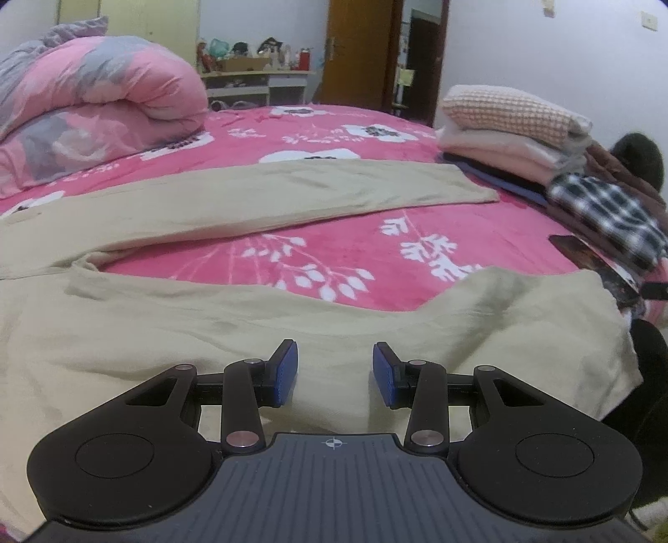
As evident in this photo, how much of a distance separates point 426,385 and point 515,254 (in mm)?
316

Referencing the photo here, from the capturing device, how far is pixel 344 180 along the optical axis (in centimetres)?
47.3

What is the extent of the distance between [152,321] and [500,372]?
0.21 metres

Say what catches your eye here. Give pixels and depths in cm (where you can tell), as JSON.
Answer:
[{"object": "plaid garment", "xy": [609, 217]}, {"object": "rolled pink duvet", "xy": [92, 109], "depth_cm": 48.4}, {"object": "pink flowered bed", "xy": [355, 233], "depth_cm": 33.7}]

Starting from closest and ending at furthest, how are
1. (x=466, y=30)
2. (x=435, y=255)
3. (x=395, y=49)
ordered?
(x=435, y=255) → (x=466, y=30) → (x=395, y=49)

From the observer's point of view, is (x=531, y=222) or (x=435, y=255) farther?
(x=531, y=222)

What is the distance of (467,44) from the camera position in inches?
59.62

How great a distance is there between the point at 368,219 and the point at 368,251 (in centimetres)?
7.6

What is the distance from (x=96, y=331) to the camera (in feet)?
0.59

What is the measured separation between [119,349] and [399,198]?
0.38 meters

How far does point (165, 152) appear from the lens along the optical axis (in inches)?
23.30

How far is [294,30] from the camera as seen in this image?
193.9 centimetres

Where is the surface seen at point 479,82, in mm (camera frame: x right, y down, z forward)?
(911, -1220, 1555)

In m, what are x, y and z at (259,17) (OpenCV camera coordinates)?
(-0.599, -2.012, 1.778)

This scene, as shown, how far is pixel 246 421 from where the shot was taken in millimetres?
68

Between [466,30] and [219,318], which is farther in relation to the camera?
[466,30]

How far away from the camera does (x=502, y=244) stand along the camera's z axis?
34.8 cm

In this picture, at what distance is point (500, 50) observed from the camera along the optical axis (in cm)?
131.6
